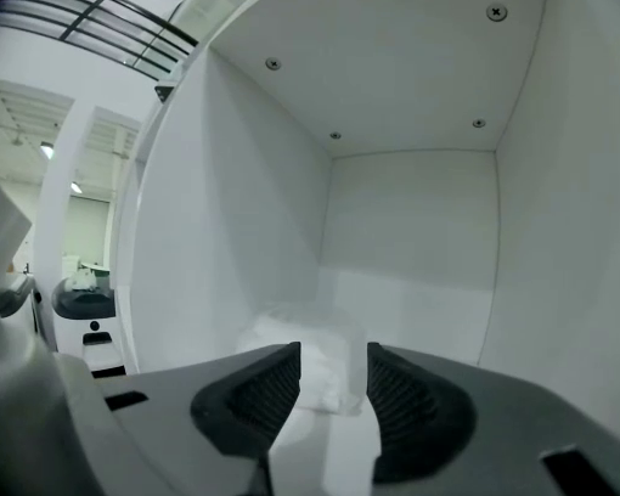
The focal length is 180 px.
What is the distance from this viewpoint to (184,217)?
13.0cm

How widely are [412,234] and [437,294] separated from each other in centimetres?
8.3

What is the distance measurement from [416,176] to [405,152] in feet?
0.135

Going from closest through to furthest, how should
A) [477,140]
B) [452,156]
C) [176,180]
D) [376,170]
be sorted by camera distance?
[176,180]
[477,140]
[452,156]
[376,170]

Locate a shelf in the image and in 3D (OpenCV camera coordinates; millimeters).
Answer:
(434, 281), at (151, 41, 190)

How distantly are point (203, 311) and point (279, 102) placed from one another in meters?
0.229

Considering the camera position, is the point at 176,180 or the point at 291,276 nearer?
the point at 176,180

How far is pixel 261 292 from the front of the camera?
0.648 feet

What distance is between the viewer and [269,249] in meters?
0.204

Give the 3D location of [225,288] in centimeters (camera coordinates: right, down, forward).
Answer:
(-7.8, 3.7, 16.2)

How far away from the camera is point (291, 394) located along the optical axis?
0.269 feet

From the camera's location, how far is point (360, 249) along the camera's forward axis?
0.821 ft

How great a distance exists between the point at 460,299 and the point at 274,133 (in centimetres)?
29.1

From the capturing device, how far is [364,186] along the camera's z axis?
252 millimetres

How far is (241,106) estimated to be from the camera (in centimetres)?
15.0

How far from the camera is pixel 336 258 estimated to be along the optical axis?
271mm

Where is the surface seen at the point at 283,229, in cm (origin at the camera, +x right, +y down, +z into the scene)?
(-3.1, -2.2, 22.0)

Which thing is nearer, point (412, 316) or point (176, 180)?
point (176, 180)
